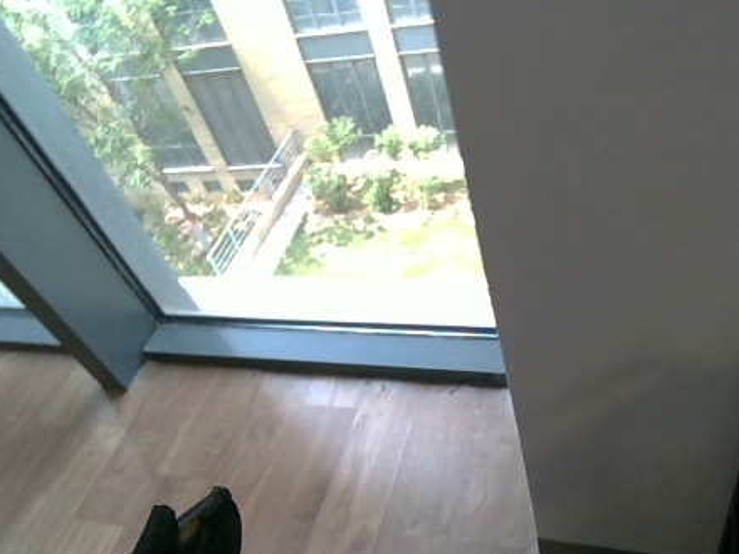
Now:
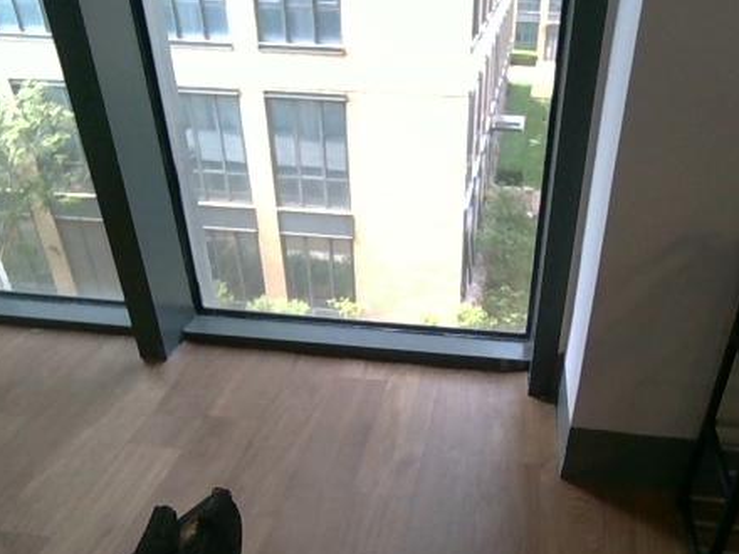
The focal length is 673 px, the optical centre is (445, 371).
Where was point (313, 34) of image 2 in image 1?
out of view
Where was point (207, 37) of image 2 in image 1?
out of view
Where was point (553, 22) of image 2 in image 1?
out of view
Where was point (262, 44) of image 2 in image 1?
out of view
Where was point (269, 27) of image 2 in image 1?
out of view
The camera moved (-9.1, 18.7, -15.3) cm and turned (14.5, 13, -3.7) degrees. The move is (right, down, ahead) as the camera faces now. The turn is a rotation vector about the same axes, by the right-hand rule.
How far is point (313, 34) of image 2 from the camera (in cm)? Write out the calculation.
Same point in image 1: out of view, so can't triangulate
Depth by eye ≈ 114.8 cm
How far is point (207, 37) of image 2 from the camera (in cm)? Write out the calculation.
Same point in image 1: out of view, so can't triangulate
Depth by eye ≈ 118.3 cm
